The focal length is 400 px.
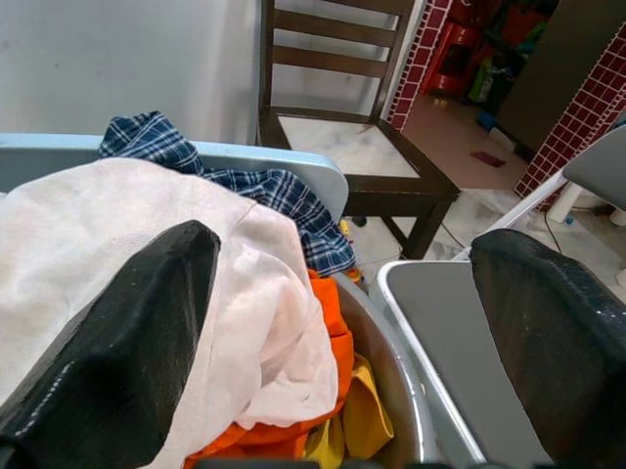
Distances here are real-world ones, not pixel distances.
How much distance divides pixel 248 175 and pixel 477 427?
14.90 inches

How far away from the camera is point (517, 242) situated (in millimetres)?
88

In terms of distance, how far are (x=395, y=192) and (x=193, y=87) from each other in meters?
0.604

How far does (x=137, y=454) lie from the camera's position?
6.7cm

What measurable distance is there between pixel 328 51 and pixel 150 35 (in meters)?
0.435

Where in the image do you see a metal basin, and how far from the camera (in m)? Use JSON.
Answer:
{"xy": [382, 366], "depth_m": 0.310}

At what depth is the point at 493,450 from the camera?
1.401 feet

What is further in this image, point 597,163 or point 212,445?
point 597,163

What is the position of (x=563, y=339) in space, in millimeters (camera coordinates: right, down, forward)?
(43, 19, 68)

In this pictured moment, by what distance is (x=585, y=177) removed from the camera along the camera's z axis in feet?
2.122

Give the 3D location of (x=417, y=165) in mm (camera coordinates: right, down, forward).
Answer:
(237, -146, 916)

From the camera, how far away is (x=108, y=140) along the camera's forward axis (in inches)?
12.41

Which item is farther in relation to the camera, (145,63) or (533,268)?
(145,63)

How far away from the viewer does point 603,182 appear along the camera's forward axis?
62.7cm

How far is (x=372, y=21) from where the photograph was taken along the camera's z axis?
3.356 ft

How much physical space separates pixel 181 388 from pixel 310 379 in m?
0.150

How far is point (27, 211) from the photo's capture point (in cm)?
16.1
